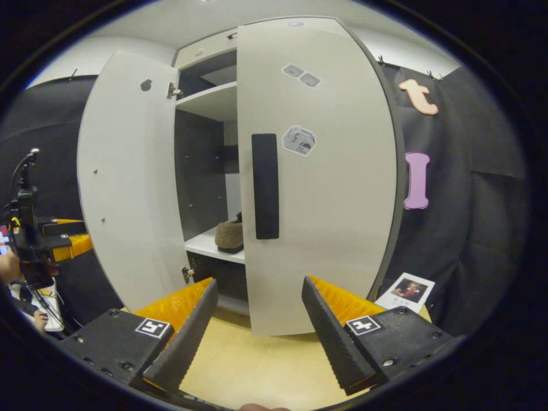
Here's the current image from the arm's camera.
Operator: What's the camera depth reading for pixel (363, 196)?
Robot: Measured from the camera, pixel (363, 196) is 26.8 cm away.
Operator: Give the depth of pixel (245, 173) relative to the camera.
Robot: From the viewpoint of this photo, pixel (245, 173) is 26.9 cm away.
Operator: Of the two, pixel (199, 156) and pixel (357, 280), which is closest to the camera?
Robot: Checking pixel (199, 156) against pixel (357, 280), the one with less depth is pixel (357, 280).
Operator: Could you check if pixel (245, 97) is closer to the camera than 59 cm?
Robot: yes
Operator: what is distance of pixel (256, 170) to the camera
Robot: The z-distance from the camera to pixel (256, 170) is 25.8 cm.
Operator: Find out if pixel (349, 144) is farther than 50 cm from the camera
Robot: no
